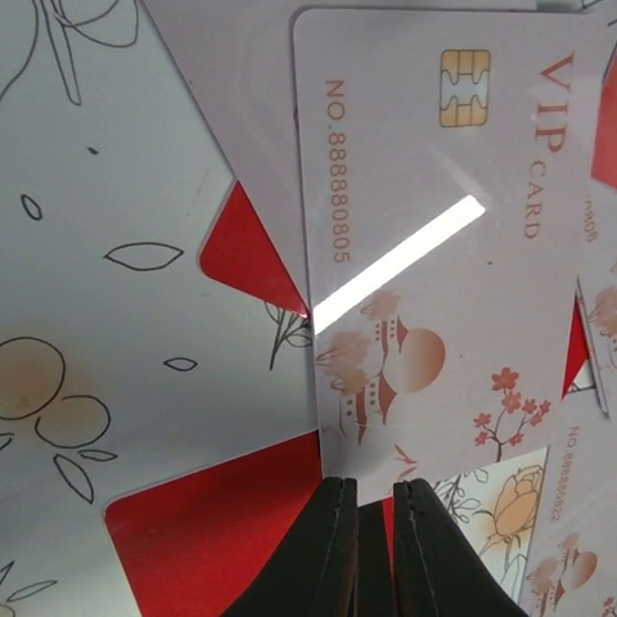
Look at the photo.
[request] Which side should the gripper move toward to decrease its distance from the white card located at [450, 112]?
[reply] Right
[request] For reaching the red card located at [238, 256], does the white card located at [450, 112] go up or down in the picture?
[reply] Down
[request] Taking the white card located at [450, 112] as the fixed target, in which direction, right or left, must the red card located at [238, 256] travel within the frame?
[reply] Right
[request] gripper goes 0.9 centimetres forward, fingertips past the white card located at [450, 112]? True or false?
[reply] False
